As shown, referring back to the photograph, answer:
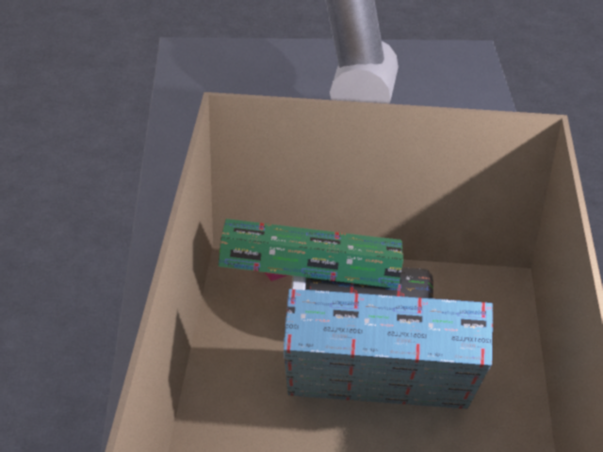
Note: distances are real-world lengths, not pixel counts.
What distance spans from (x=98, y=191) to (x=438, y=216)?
1.587 metres

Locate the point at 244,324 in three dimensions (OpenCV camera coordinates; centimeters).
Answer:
(-6.5, 11.1, 125.3)

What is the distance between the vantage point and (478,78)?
1695 mm

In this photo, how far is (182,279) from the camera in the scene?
44.18 inches

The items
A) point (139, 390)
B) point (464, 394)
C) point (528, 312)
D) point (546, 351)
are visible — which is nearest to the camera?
point (139, 390)

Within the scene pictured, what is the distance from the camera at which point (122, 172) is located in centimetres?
280.8

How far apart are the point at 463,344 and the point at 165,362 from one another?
28.0 centimetres

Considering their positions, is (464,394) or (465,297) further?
(465,297)

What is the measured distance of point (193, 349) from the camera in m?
1.220

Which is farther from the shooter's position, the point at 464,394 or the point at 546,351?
the point at 546,351

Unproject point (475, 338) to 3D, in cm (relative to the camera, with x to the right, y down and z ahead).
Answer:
(16.0, 10.3, 101.6)

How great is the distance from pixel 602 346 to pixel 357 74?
0.545 m

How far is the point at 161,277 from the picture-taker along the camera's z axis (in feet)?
3.264

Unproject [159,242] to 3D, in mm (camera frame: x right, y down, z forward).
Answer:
(-175, 20, 1367)

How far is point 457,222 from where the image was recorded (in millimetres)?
1309

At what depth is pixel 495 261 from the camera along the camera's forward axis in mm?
1341

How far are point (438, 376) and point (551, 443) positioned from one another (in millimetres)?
165

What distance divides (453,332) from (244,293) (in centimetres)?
34.5

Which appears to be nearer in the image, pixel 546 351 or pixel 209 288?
pixel 546 351

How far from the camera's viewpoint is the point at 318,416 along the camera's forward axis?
1149mm

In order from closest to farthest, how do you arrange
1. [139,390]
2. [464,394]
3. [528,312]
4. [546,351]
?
[139,390], [464,394], [546,351], [528,312]

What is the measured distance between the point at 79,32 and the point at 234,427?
244.5cm

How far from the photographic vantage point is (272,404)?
1.160 metres
